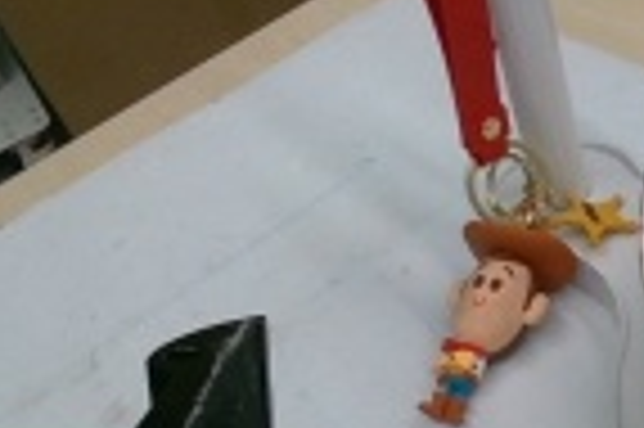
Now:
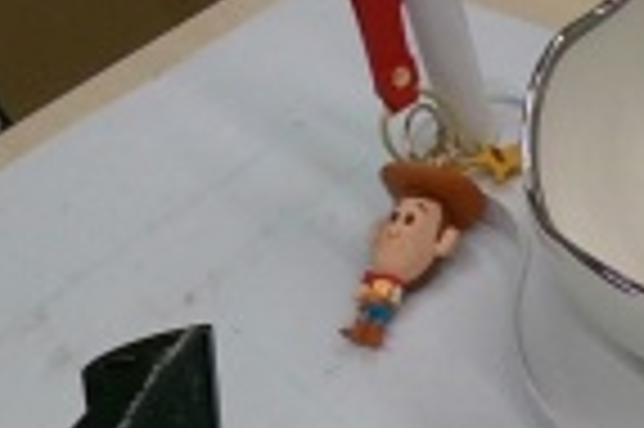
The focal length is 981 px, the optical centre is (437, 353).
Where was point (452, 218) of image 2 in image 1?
[542, 284]
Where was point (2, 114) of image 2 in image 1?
[52, 111]
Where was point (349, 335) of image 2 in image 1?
[427, 411]
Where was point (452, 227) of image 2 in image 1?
[541, 293]
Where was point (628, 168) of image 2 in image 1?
out of view
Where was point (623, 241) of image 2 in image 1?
out of view
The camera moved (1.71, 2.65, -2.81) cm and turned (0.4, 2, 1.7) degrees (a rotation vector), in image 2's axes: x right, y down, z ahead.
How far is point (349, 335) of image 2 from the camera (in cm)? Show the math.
Match in image 1: (427, 411)
Lens distortion: small
Without the rotation = (427, 411) rotated by (-0.4, -2, -1.7) degrees = (395, 419)
Shift in y = 419 - 335 = 84 px
Pixels from centre = 419 - 353 = 66 px
Depth = (focal length * move down - pixels from centre * move ahead) / shift = (981 * 2.65 - 66 * (-2.81)) / 84 = (2599.65 - (-185.46)) / 84 = 2785.11 / 84 = 33.2 cm
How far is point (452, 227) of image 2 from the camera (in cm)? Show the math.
Match in image 1: (541, 293)
Lens distortion: small
Without the rotation = (541, 293) rotated by (-0.4, -2, -1.7) degrees = (505, 298)
Shift in y = 298 - 227 = 71 px
Pixels from centre = 298 - 353 = -55 px
Depth = (focal length * move down - pixels from centre * move ahead) / shift = (981 * 2.65 - (-55) * (-2.81)) / 71 = (2599.65 - 154.55) / 71 = 2445.1 / 71 = 34.4 cm
